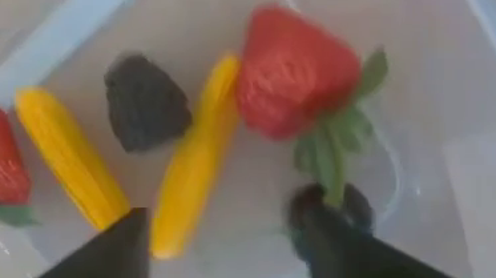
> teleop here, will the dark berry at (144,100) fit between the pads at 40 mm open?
Yes.
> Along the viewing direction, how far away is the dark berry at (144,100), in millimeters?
119
